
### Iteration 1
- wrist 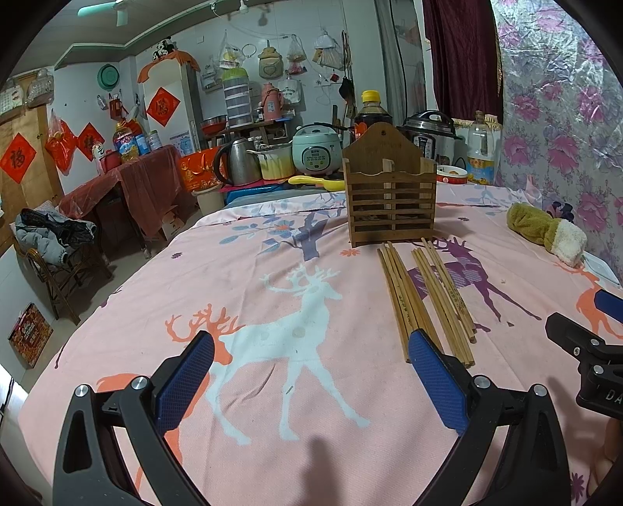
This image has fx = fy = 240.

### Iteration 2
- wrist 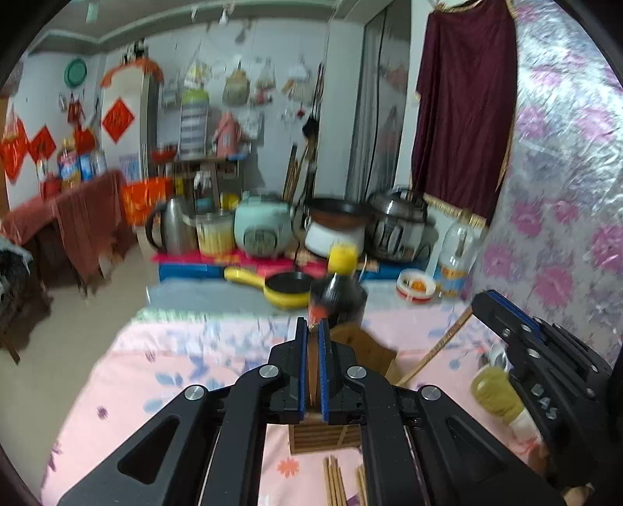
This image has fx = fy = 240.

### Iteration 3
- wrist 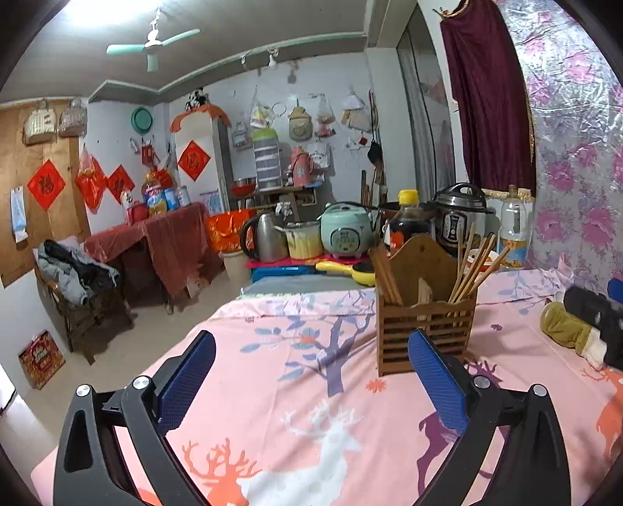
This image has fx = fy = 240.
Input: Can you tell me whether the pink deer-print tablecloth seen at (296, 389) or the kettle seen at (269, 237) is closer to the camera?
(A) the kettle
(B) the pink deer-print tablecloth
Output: (B) the pink deer-print tablecloth
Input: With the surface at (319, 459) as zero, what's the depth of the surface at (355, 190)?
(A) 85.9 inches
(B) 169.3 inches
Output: (A) 85.9 inches
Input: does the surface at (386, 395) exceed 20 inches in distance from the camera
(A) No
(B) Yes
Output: (A) No
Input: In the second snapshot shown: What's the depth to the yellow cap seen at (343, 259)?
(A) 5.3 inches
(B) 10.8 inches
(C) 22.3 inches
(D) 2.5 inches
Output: (B) 10.8 inches
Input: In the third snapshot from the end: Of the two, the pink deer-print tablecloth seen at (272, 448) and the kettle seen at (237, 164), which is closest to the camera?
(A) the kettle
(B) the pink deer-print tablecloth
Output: (B) the pink deer-print tablecloth
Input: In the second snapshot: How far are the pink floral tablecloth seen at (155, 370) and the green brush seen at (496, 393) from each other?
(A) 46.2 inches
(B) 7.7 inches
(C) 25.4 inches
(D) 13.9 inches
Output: (C) 25.4 inches
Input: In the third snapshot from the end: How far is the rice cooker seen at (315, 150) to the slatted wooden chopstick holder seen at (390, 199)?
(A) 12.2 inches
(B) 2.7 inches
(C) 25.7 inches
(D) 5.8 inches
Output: (C) 25.7 inches
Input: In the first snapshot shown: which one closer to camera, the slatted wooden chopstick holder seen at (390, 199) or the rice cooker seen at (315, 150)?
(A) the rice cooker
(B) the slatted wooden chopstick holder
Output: (B) the slatted wooden chopstick holder
